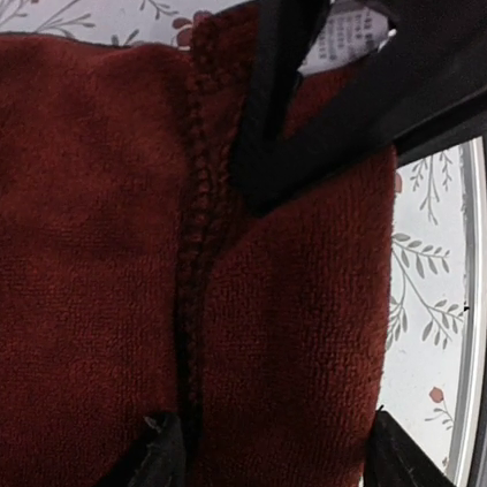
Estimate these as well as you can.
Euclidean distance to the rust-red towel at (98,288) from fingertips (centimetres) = 6.1
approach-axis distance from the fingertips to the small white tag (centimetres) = 3.5
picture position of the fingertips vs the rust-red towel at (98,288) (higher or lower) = lower
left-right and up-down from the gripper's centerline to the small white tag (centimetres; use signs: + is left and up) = (-1.9, 9.4)
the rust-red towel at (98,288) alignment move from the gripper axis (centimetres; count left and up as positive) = (4.9, 2.9)
